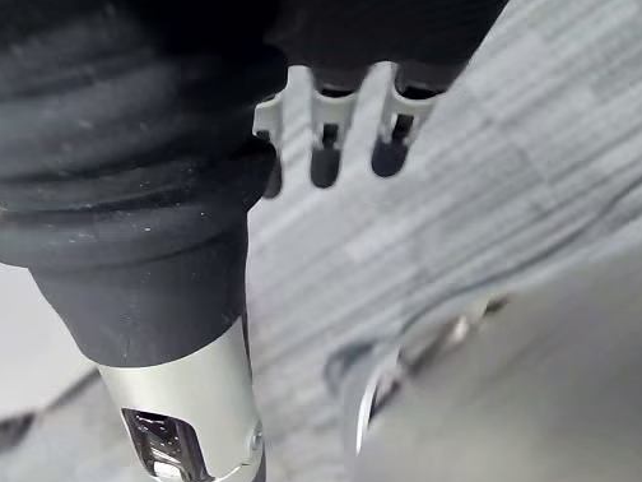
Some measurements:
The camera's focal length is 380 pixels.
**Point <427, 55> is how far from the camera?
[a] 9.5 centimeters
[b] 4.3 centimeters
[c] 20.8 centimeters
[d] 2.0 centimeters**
a

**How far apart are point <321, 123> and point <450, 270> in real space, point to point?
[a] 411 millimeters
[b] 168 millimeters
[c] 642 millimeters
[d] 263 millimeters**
a

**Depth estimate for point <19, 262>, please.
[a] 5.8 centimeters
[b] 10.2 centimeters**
a

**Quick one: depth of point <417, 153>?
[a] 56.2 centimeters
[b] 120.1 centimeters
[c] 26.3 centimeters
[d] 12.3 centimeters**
a

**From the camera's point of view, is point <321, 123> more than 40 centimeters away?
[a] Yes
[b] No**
b

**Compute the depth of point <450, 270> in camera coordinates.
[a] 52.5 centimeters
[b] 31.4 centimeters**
a

